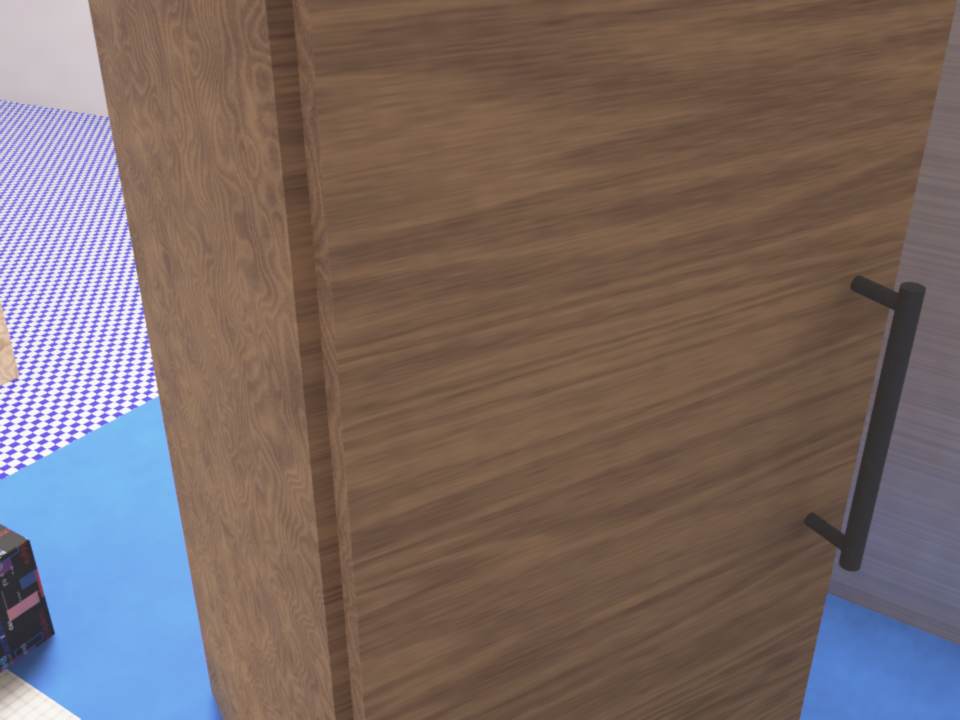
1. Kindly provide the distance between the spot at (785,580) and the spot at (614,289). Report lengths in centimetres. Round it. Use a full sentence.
The straight-line distance between the spot at (785,580) and the spot at (614,289) is 25 cm.
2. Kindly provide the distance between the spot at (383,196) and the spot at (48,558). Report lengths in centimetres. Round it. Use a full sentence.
The straight-line distance between the spot at (383,196) and the spot at (48,558) is 72 cm.
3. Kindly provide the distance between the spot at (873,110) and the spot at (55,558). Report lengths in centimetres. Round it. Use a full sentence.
The straight-line distance between the spot at (873,110) and the spot at (55,558) is 79 cm.
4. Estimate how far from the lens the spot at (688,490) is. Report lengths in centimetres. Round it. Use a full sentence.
From the lens, the spot at (688,490) is about 48 cm away.
